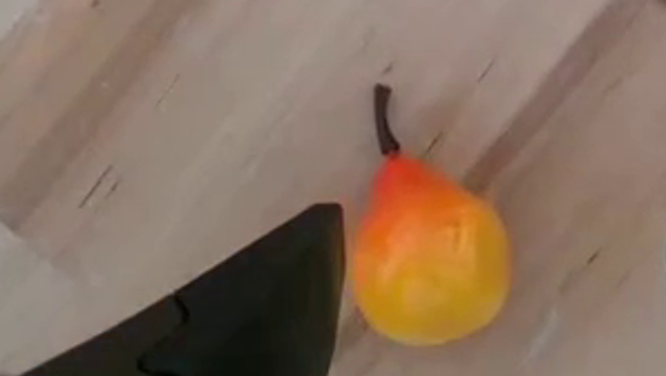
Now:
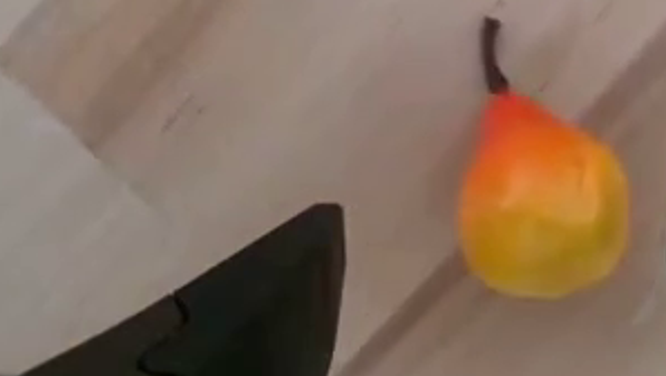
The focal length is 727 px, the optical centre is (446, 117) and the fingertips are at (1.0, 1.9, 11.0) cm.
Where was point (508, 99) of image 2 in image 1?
[399, 162]
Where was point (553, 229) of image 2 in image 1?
[436, 284]
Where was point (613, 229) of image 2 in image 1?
[492, 280]
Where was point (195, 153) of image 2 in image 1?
[110, 226]
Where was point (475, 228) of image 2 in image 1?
[369, 286]
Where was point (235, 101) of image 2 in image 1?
[147, 176]
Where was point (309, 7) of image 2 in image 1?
[211, 85]
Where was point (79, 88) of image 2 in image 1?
out of view
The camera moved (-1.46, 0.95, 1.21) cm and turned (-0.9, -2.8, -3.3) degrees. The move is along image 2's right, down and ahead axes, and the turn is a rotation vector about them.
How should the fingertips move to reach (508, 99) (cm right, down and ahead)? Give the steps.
In image 1: (399, 162)
Lens distortion: small
Corrected for the turn = (399, 162) rotated by (0.9, 2.8, 3.3) degrees = (432, 149)
Shift in x = 432 − 508 = -76 px
Pixels from centre = 432 − 446 = -14 px
Depth = (focal length × move right − pixels from centre × move ahead) ÷ shift = (727 × (-1.46) − (-14) × 1.21) ÷ (-76) = (-1061.42 − (-16.94)) ÷ (-76) = -1044.48 ÷ (-76) = 13.7 cm
Right of the camera = (x − centre x) × depth ÷ focal length = (508 − 446) × 13.7 ÷ 727 = 1.2 cm
Down from the camera = (y − centre y) × depth ÷ focal length = (99 − 117) × 13.7 ÷ 727 = -0.3 cm
Offset = (right, down, depth) − fingertips = (1.2, -0.3, 13.7) − (1.0, 1.9, 11.0) = (0.2, -2.2, 2.7) cm
Is that point where the fingertips would close? no
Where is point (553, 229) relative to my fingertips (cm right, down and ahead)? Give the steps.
In image 1: (436, 284)
Lens distortion: small
Corrected for the turn = (436, 284) rotated by (0.9, 2.8, 3.3) degrees = (462, 272)
Shift in x = 462 − 553 = -91 px
Pixels from centre = 462 − 446 = 16 px
Depth = (focal length × move right − pixels from centre × move ahead) ÷ shift = (727 × (-1.46) − 16 × 1.21) ÷ (-91) = (-1061.42 − 19.36) ÷ (-91) = -1080.78 ÷ (-91) = 11.9 cm
Right of the camera = (x − centre x) × depth ÷ focal length = (553 − 446) × 11.9 ÷ 727 = 1.8 cm
Down from the camera = (y − centre y) × depth ÷ focal length = (229 − 117) × 11.9 ÷ 727 = 1.8 cm
Offset = (right, down, depth) − fingertips = (1.8, 1.8, 11.9) − (1.0, 1.9, 11.0) = (0.8, -0.1, 0.9) cm
Is that point where the fingertips would close? maybe
